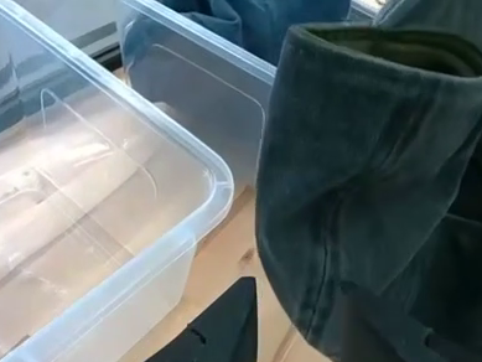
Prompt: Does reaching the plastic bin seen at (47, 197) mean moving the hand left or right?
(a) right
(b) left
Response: b

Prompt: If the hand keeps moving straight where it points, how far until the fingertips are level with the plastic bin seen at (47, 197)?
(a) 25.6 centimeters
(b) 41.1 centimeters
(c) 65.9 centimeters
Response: a

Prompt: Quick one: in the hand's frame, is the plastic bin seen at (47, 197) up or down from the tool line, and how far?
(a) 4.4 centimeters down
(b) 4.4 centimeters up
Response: a

